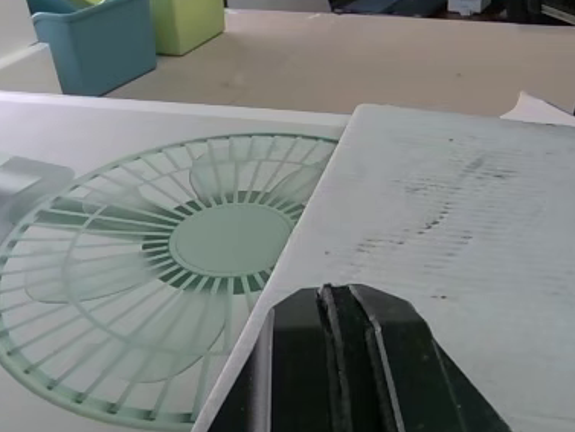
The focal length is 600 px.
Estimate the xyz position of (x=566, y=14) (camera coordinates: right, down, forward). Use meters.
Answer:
(0.103, -0.074, 0.225)

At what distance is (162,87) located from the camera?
0.473m

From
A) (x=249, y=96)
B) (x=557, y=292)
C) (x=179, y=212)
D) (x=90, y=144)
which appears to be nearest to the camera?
(x=557, y=292)

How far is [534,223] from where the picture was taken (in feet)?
0.450

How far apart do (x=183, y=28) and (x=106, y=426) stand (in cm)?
47.7

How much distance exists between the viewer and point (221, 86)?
46.8 centimetres

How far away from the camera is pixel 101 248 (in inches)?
5.60

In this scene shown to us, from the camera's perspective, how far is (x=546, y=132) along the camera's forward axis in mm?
174

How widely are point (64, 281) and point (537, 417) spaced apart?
0.099 m

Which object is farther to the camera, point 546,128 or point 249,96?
point 249,96

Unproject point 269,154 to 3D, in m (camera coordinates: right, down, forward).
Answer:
(-0.005, -0.017, 0.177)

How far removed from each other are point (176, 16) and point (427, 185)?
1.375ft

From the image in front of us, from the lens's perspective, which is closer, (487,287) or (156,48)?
(487,287)

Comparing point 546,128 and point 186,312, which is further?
point 546,128

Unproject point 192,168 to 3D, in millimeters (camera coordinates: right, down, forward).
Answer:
(-27, -13, 173)

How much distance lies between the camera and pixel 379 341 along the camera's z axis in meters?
0.075

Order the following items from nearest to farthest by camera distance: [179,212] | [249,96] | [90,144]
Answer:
[179,212] → [90,144] → [249,96]

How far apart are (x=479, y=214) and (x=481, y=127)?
42mm

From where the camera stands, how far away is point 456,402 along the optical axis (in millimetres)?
68

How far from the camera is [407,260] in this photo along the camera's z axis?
0.437 feet

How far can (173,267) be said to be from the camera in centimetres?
13.4

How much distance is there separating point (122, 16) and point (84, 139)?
30.3 centimetres

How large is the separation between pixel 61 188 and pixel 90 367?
7.3 centimetres
